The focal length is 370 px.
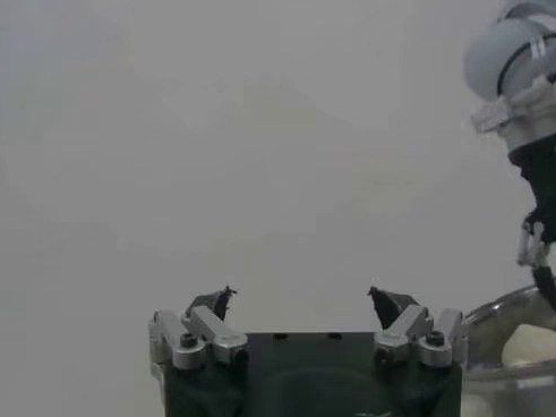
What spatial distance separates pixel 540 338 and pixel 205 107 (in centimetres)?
61.7

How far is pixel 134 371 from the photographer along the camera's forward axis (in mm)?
620

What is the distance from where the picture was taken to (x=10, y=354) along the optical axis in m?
0.61

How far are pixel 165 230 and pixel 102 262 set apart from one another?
4.69 inches

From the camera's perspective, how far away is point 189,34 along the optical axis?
2.366 feet

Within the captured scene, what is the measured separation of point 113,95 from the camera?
68.4cm

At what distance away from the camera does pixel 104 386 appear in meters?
0.61

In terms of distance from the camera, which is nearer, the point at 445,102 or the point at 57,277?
the point at 57,277

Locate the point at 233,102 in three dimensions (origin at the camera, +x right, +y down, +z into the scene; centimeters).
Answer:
(-8.3, -20.0, 70.5)

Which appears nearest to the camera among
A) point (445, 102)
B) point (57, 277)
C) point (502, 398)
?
point (502, 398)

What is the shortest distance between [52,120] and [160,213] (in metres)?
0.26

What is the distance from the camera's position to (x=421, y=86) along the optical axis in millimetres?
746

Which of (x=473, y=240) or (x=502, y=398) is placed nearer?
(x=502, y=398)

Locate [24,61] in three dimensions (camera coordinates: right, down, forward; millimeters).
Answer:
(-465, -269, 682)

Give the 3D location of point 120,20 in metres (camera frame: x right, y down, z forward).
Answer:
(-0.302, -0.359, 0.714)

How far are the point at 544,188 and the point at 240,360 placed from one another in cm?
40.0

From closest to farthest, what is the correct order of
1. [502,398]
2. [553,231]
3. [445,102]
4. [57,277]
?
[502,398], [553,231], [57,277], [445,102]

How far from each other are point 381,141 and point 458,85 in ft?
0.69

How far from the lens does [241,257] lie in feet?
2.17

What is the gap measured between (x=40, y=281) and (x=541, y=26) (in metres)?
0.78

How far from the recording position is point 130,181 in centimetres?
66.5

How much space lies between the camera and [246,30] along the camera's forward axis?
73.3cm
